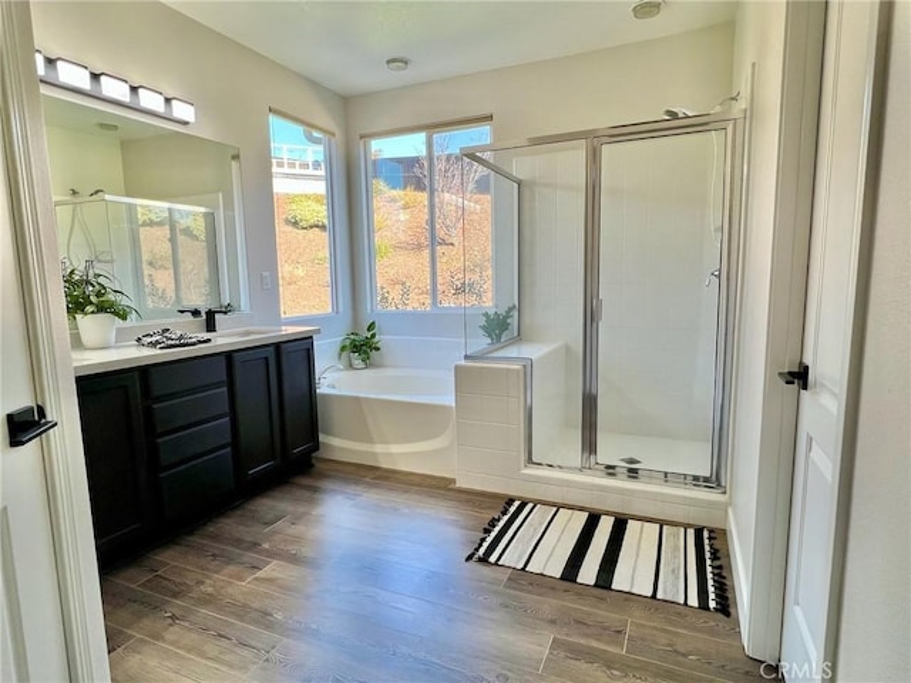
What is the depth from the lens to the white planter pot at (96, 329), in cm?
227.9
